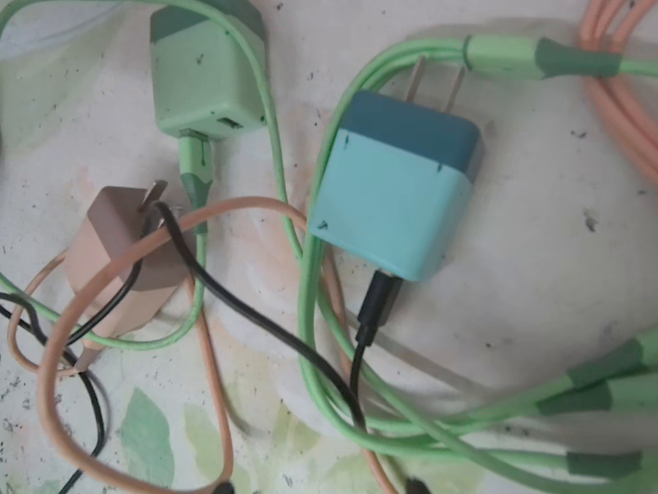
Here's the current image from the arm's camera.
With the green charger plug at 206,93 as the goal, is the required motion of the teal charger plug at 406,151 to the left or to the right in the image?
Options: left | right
left
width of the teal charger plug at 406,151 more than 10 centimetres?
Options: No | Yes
No
